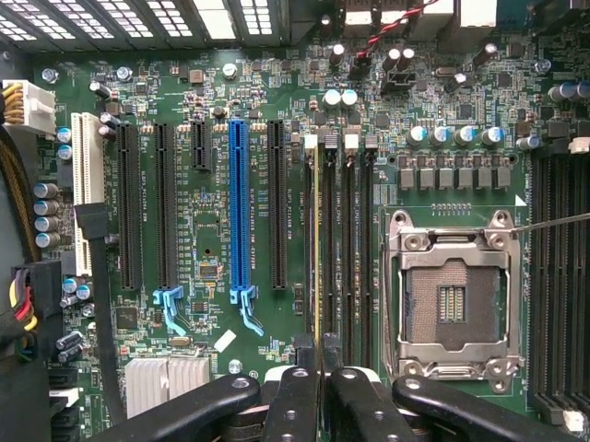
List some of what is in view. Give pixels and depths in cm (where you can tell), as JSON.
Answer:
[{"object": "empty processor socket", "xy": [452, 304], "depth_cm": 19.9}, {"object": "ram", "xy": [316, 239]}]

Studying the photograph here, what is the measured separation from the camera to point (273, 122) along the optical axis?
0.629 ft

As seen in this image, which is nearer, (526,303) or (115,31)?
(115,31)

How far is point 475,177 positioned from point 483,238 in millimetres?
33

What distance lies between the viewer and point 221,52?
199 mm

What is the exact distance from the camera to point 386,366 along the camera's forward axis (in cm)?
20.1

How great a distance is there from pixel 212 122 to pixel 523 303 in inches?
7.87

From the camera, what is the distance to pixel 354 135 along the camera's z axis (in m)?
0.181

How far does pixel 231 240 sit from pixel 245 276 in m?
0.021

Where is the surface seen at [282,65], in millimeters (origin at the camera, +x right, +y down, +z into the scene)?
(-6, -88, 198)

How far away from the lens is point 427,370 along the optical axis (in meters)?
0.198

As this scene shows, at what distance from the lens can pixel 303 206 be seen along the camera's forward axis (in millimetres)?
199

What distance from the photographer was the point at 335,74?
19.8cm

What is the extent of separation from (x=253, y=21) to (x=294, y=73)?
3.5 cm

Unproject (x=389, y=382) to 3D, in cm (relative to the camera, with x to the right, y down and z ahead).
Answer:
(5.3, 8.7, 19.9)

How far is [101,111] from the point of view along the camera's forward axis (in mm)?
201
